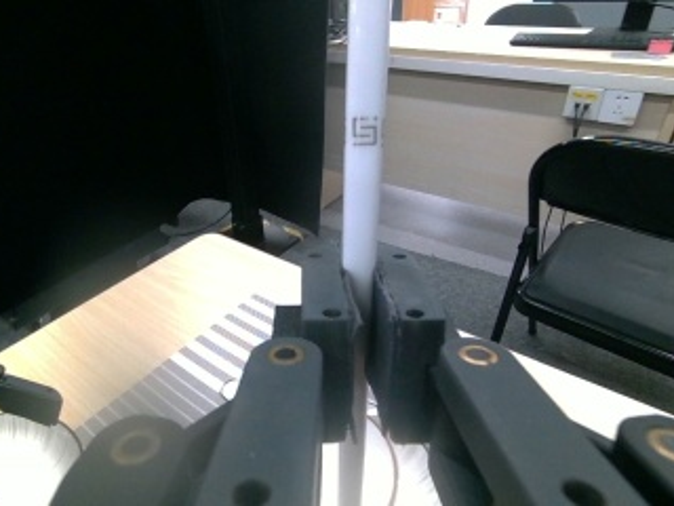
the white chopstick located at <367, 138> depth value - 0.3 ft
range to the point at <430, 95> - 5.0 ft
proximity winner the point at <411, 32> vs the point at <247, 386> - The point at <247, 386>
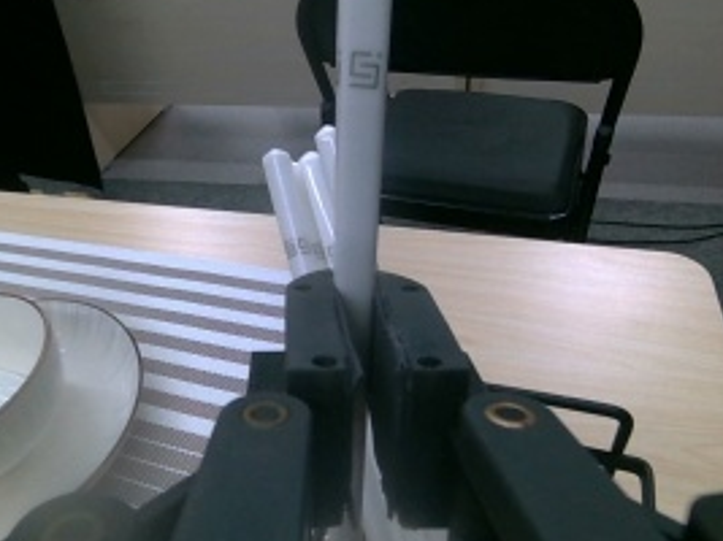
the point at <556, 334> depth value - 1.3 ft
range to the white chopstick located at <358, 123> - 0.3 ft
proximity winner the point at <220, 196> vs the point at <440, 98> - The point at <440, 98>
